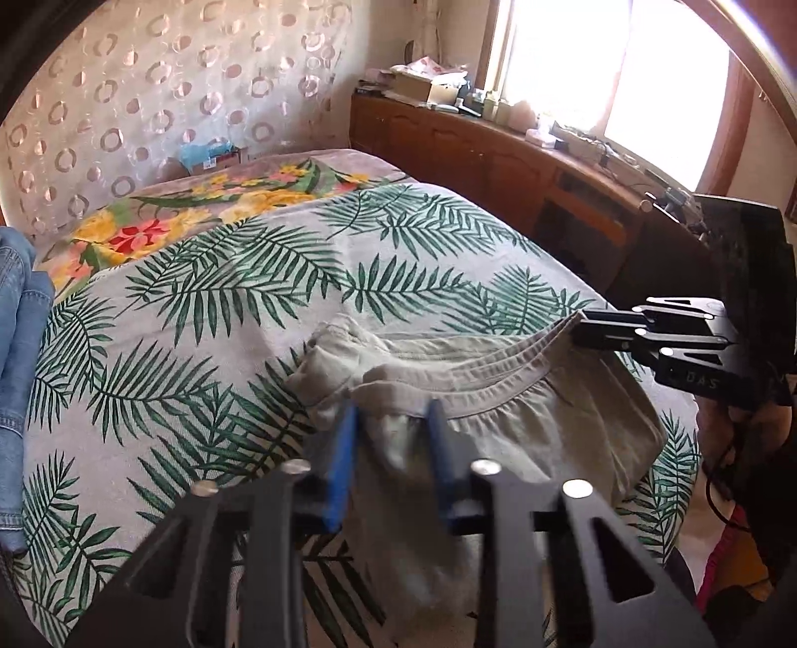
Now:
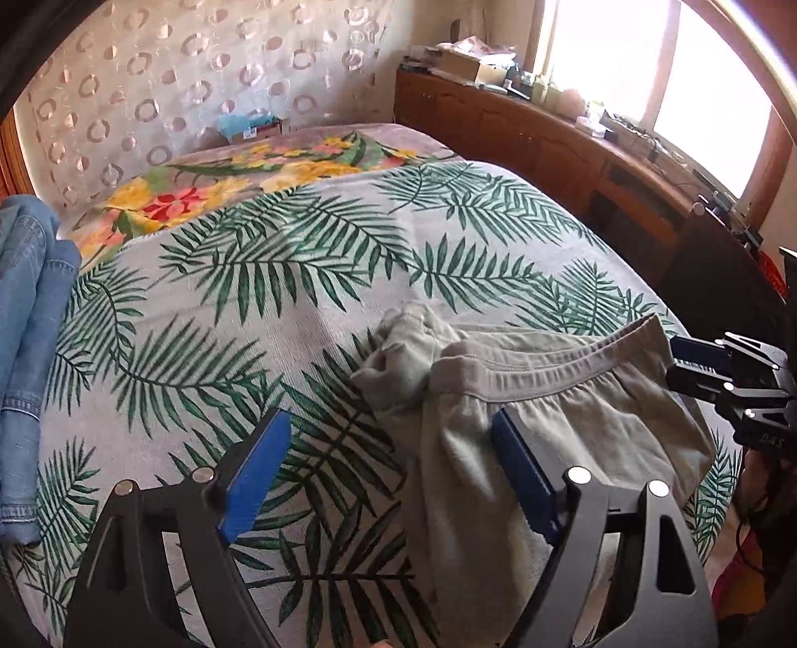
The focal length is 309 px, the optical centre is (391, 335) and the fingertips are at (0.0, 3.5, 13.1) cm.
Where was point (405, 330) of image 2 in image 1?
[330, 339]
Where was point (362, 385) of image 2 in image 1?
[293, 387]
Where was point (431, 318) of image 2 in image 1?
[356, 329]
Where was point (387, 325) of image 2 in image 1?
[316, 336]
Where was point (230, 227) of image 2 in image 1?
[187, 258]
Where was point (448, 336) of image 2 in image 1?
[374, 344]
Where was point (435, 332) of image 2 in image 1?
[360, 340]
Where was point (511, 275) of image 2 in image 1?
[439, 286]
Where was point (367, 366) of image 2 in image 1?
[297, 371]
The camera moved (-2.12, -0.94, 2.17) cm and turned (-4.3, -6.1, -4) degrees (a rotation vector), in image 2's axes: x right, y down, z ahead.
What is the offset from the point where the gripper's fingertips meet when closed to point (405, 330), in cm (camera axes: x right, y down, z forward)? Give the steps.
Same point in image 1: (330, 339)
Lens distortion: small
With the camera's turn undone = (330, 339) rotated by (4.3, 6.1, 4) degrees = (364, 313)
Parallax in x = 364 - 405 = -41 px
Pixels from centre = 364 - 391 = -27 px
Depth = (focal length * move right - pixels from centre * move ahead) / parallax = (309 * (-2.12) - (-27) * 2.17) / (-41) = (-655.08 - (-58.59)) / (-41) = -596.49 / (-41) = 14.5 cm
Right of the camera = (x - centre x) * depth / focal length = (405 - 391) * 14.5 / 309 = 0.7 cm
Down from the camera = (y - centre y) * depth / focal length = (330 - 335) * 14.5 / 309 = -0.2 cm
Offset = (right, down, depth) - fingertips = (0.7, -0.2, 14.5) - (0.0, 3.5, 13.1) = (0.7, -3.7, 1.4) cm
Is that point where the fingertips would close? no
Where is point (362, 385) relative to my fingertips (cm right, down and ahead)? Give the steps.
Same point in image 1: (293, 387)
Lens distortion: too large to triangulate
Depth ~ 13.7 cm
Right of the camera = (x - centre x) * depth / focal length = (362 - 391) * 13.7 / 309 = -1.3 cm
Down from the camera = (y - centre y) * depth / focal length = (385 - 335) * 13.7 / 309 = 2.2 cm
Offset = (right, down, depth) - fingertips = (-1.3, 2.2, 13.7) - (0.0, 3.5, 13.1) = (-1.3, -1.3, 0.6) cm
Is that point where the fingertips would close? maybe
